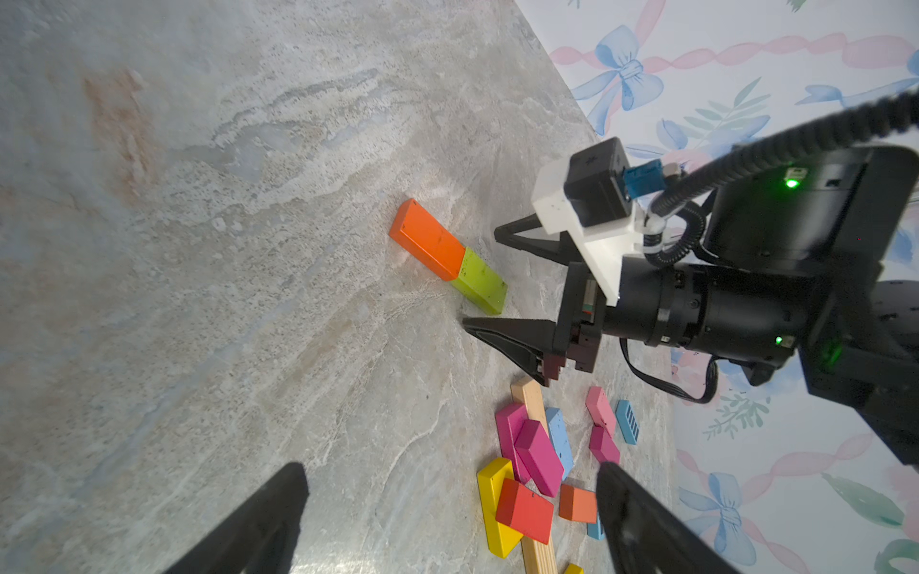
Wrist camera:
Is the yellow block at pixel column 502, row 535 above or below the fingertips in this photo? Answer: below
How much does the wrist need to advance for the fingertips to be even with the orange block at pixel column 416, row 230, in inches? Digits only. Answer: 6.4
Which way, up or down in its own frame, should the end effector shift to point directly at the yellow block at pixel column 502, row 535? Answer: down
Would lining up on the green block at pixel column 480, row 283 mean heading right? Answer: yep
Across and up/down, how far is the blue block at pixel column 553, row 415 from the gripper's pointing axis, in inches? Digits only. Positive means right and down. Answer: [4.1, 6.6]
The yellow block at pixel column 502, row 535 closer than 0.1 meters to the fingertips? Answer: nope
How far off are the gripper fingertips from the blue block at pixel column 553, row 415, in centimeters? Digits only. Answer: 26.7
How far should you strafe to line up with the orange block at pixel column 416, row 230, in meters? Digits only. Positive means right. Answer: -0.026
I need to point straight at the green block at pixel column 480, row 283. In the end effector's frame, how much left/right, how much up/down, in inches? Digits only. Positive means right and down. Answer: [0.9, 1.1]
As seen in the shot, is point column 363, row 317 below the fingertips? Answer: nope
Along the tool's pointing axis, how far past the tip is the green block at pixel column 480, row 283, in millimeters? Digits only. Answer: 184
